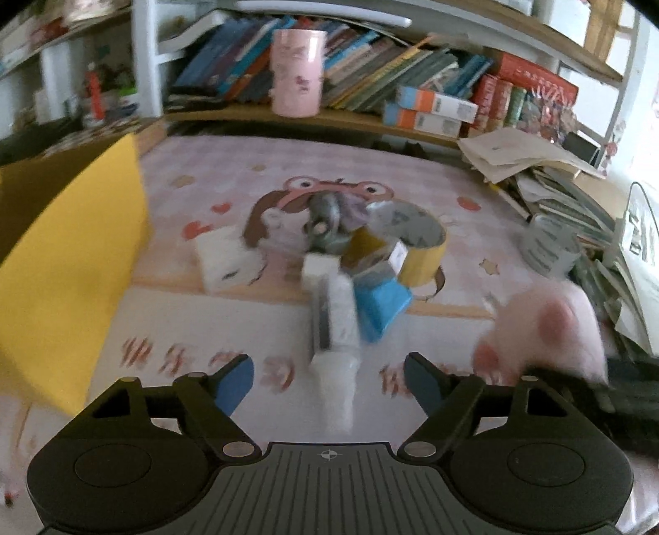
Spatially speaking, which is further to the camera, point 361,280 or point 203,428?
point 361,280

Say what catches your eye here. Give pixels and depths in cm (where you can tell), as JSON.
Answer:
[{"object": "white tube", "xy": [336, 329], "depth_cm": 19.7}, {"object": "wooden shelf", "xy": [329, 118], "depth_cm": 51.2}, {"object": "yellow tape roll", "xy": [420, 246]}]

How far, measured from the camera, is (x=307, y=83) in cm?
45.4

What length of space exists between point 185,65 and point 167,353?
2.013 feet

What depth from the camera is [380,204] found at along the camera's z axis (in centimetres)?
30.3

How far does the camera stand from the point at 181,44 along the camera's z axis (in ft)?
1.386

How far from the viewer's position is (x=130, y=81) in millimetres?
566

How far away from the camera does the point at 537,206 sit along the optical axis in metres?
0.373

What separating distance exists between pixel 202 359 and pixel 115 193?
155mm

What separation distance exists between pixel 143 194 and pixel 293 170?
0.716ft

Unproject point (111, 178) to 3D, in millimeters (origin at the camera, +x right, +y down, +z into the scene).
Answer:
(-176, -74, 198)

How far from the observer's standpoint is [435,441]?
59mm

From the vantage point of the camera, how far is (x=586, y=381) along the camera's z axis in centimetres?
11.0

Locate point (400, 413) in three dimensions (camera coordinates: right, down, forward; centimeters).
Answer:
(4.8, 9.8, 18.7)

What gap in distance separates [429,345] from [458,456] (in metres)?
0.187

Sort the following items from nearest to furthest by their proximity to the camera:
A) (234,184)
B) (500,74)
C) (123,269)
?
(123,269) < (234,184) < (500,74)

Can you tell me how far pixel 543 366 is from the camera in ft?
0.417

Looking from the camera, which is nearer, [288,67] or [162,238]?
[162,238]
